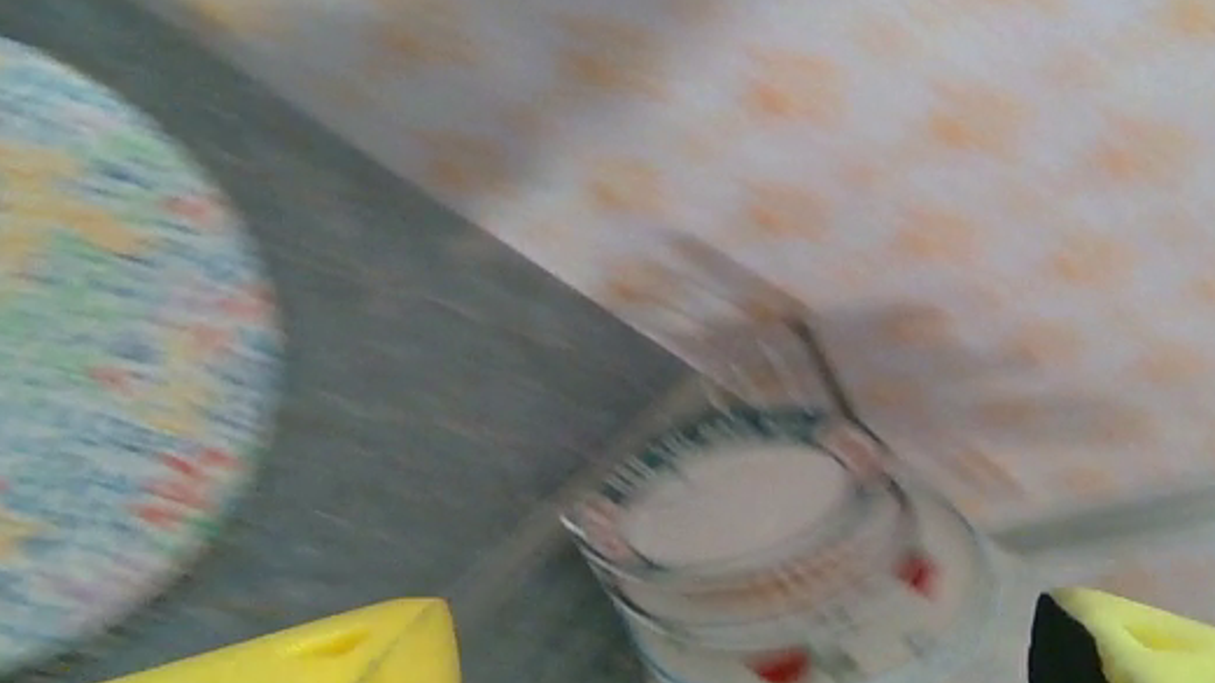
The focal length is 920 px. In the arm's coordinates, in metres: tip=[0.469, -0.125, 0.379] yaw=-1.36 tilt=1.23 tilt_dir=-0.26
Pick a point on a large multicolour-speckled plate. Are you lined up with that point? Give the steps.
Large multicolour-speckled plate: pixel (138, 343)
Where the gripper would land if lowered vertically: left of the picture
Error right in the picture: about 0.024 m
Error up in the picture: about 0.161 m
Picture right, in the arm's axes = (cos(yaw), sin(yaw)) = (cos(-1.36), sin(-1.36)) = (0.209, -0.978)
Picture up, in the arm's axes = (-sin(yaw), cos(yaw)) = (0.978, 0.209)
Move = error right * picture right + error up * picture up = 0.024 * (0.209, -0.978) + 0.161 * (0.978, 0.209) = (0.162, 0.010) m
New position = tip + move = (0.469, -0.125) + (0.162, 0.010) = (0.631, -0.115) m
Distance to move = sqrt(0.162^2 + 0.010^2) = 0.162 m
Lined up (within 0.02 m)? 0.162 >= 0.02, so no
